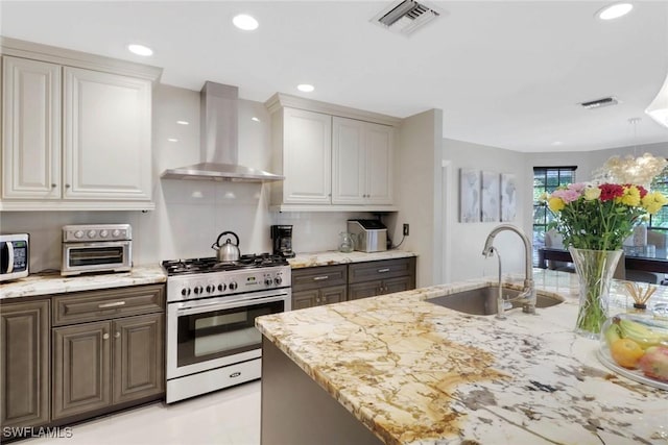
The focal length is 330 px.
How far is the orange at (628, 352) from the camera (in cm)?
92.2
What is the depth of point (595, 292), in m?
1.209
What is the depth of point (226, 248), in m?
2.697
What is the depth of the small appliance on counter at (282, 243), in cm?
315.0
